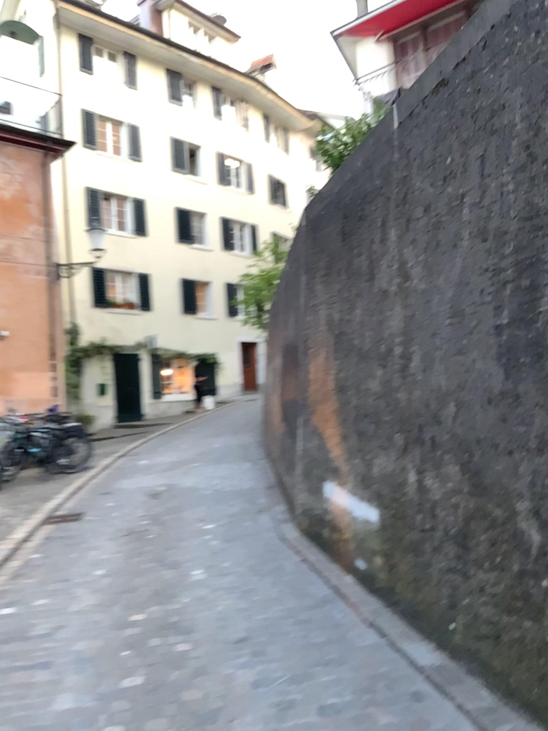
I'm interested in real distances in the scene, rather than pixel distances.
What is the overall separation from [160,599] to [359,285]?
2343 mm

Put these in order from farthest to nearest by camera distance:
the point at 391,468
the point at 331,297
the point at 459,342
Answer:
the point at 331,297 → the point at 391,468 → the point at 459,342

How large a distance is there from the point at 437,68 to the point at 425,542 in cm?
238

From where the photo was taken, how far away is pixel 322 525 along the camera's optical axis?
445cm

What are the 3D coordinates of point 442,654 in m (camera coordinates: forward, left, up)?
(2.80, -0.77, -1.35)

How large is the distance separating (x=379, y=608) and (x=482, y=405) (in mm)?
1450

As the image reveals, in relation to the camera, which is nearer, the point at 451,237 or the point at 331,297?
the point at 451,237

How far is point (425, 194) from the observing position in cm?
320

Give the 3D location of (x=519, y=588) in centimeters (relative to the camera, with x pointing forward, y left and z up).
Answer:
(231, -93, -87)

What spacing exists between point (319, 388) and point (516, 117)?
99.1 inches

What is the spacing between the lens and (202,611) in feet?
11.8

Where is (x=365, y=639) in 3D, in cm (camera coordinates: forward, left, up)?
(314, -47, -144)

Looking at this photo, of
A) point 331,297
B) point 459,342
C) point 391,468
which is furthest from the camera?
point 331,297

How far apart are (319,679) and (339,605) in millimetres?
859

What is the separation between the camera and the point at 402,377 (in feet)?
11.0

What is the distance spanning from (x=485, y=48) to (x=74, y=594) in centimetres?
387

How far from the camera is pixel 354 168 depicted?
166 inches

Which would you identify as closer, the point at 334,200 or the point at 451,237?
the point at 451,237

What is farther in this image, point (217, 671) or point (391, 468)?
point (391, 468)

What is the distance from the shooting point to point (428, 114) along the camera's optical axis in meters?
3.21

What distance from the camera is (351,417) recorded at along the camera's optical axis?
4.05 m

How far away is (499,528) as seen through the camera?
2453mm

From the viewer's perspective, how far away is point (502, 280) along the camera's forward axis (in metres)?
2.55
